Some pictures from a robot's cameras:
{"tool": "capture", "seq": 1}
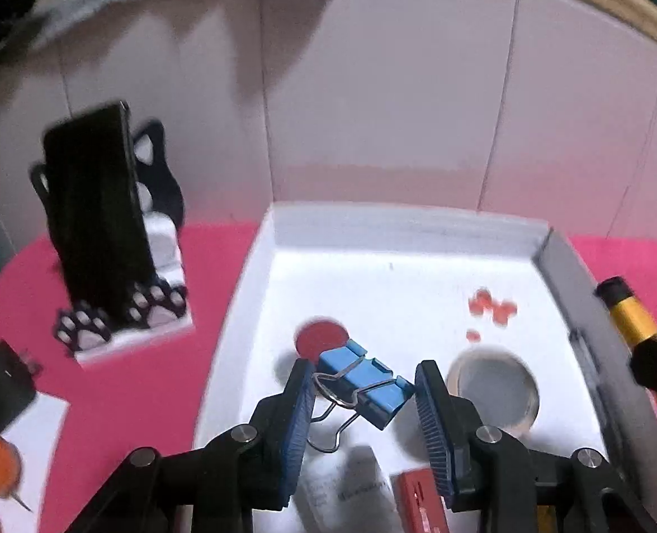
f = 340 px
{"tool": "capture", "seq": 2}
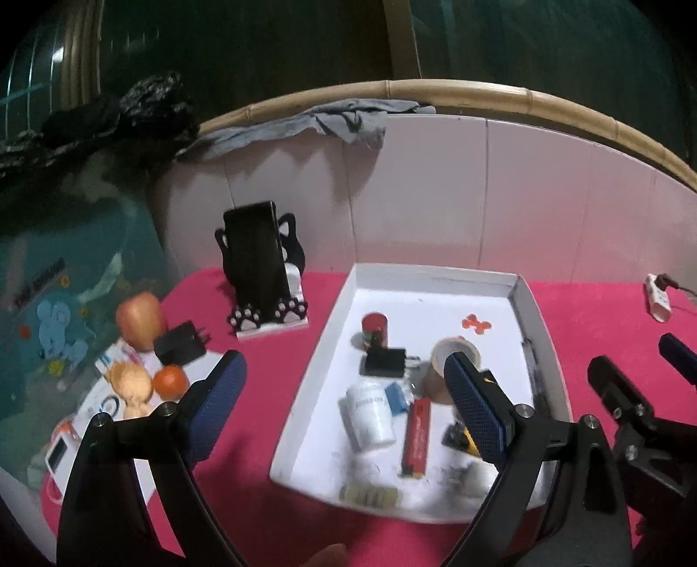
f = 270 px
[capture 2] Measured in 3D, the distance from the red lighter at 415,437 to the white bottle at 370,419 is 46 mm.
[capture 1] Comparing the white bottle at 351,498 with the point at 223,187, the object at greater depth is the point at 223,187.
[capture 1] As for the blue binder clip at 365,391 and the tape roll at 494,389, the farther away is the tape roll.
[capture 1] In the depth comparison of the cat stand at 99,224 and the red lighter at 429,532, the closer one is the red lighter.
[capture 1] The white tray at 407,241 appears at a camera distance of 279 mm.
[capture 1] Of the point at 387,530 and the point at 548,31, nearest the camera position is the point at 387,530.
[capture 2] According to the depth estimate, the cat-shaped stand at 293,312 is 332 mm from the camera.
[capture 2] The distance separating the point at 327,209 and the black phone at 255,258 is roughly 127 mm.
